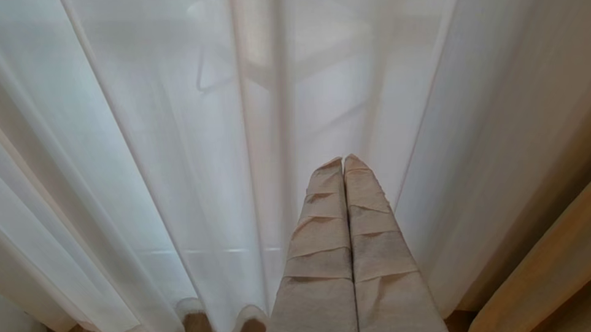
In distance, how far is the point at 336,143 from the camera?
0.638 meters

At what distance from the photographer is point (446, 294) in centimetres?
92.9

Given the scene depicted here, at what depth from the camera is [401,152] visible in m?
0.641

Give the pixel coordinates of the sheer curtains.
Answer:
[161, 150]

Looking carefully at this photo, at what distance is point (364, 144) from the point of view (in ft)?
2.084

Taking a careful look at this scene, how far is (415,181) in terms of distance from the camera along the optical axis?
26.88 inches

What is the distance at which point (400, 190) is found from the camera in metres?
0.697

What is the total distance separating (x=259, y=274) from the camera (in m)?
0.896
